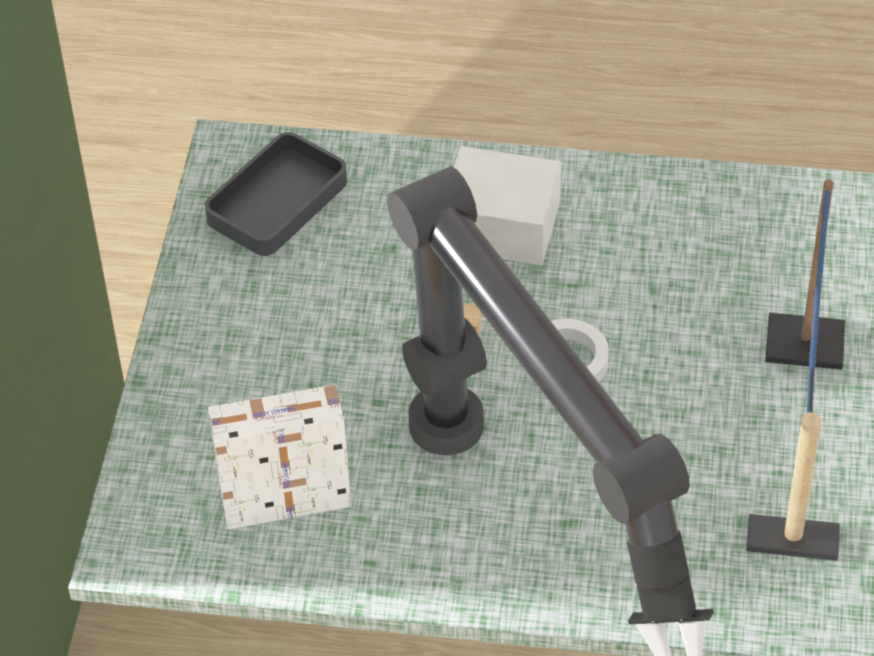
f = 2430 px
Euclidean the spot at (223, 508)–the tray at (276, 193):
0.55 m
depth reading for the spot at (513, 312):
2.77 m
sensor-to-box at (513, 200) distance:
3.31 m
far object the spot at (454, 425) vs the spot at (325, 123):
The spot at (325, 123)
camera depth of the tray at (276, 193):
3.44 m
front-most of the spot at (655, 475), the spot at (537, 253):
The spot at (655, 475)
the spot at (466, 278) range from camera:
2.81 m
